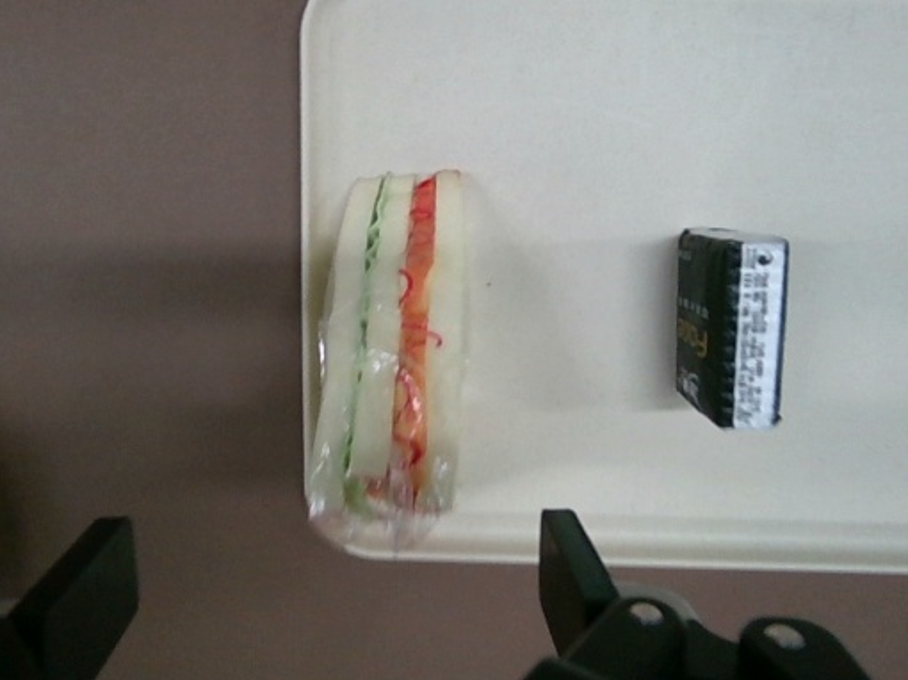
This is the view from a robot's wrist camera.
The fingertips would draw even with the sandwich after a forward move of 8.4 cm.
